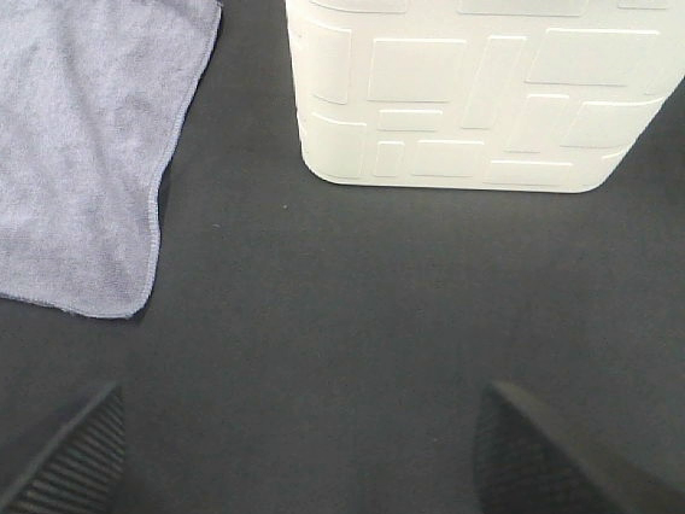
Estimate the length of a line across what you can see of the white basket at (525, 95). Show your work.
Actual size ≈ 20.6 cm
Edge pixels: (297, 95), (667, 95)
Size in pixels = 667 − 297 = 370 px
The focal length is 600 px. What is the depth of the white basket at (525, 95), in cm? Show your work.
Distance = focal length × actual size / size in pixels = 600 × 20.6 / 370 = 33.4 cm
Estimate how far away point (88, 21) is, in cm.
53.2
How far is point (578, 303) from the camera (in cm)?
37.2
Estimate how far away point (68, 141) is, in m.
0.451
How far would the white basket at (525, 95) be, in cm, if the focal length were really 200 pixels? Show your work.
Distance = focal length × actual size / size in pixels = 200 × 20.6 / 370 = 11.1 cm
